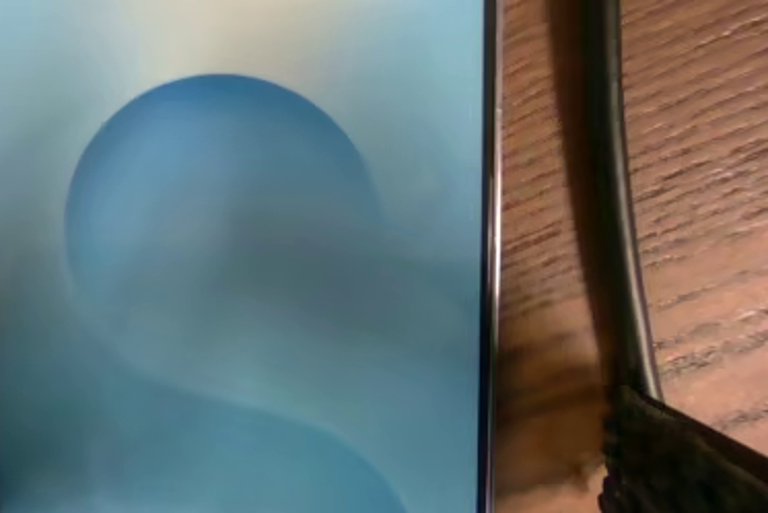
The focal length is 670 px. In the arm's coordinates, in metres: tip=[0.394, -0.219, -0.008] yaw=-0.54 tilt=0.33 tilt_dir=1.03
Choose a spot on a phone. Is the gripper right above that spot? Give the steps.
Phone: at (217, 237)
Spot straight below the gripper: (293, 430)
Error right in the image ≈ -0.011 m
Error up in the image ≈ 0.028 m
Image right, in the arm's axes = (cos(yaw), sin(yaw)) = (cos(-0.54), sin(-0.54)) = (0.858, -0.514)
Image up, in the arm's axes = (-sin(yaw), cos(yaw)) = (0.514, 0.858)
Move = error right × image right + error up × image up = -0.011 × (0.858, -0.514) + 0.028 × (0.514, 0.858) = (0.005, 0.030) m
Goal = tip + move = (0.394, -0.219) + (0.005, 0.030) = (0.399, -0.189) m
Distance to move = √(0.005² + 0.030²) = 0.030 m
Lined up (within 0.02 m)? 0.030 ≥ 0.02, so no
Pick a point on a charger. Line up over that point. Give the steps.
Charger: at (614, 134)
Spot straight below the gripper: (293, 430)
Error right in the image ≈ 0.043 m
Error up in the image ≈ 0.042 m
Image right, in the arm's axes = (cos(yaw), sin(yaw)) = (cos(-0.54), sin(-0.54)) = (0.858, -0.514)
Image up, in the arm's axes = (-sin(yaw), cos(yaw)) = (0.514, 0.858)
Move = error right × image right + error up × image up = 0.043 × (0.858, -0.514) + 0.042 × (0.514, 0.858) = (0.058, 0.014) m
Goal = tip + move = (0.394, -0.219) + (0.058, 0.014) = (0.452, -0.205) m
Distance to move = √(0.058² + 0.014²) = 0.060 m
Already lined up (within 0.02 m)? 0.060 ≥ 0.02, so no
